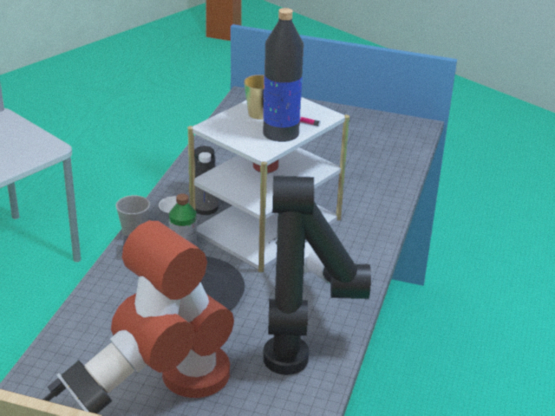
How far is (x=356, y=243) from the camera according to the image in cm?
248.9

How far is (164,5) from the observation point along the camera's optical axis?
529.8 centimetres

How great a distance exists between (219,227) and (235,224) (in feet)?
0.143

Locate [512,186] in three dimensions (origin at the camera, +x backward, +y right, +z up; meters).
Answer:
(-3.978, 0.963, 0.087)

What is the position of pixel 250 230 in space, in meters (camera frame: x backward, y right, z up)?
(-2.502, -0.071, -0.057)

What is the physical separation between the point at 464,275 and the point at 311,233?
64.31 inches

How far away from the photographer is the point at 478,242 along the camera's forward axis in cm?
364.3

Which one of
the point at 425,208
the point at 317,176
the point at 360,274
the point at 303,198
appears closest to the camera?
the point at 303,198

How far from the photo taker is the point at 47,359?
2.095 m

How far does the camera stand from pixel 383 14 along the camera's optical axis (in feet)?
16.443

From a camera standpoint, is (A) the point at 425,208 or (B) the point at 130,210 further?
(A) the point at 425,208

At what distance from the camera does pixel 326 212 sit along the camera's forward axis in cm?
257.9

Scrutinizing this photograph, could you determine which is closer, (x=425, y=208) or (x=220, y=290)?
(x=220, y=290)

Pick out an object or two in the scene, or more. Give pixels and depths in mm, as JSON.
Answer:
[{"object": "cup", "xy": [132, 212], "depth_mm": 2499}]

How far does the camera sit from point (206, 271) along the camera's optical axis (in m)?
2.361

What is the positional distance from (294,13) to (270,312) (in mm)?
3664

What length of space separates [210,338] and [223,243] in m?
0.530

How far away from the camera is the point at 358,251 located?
96.77 inches
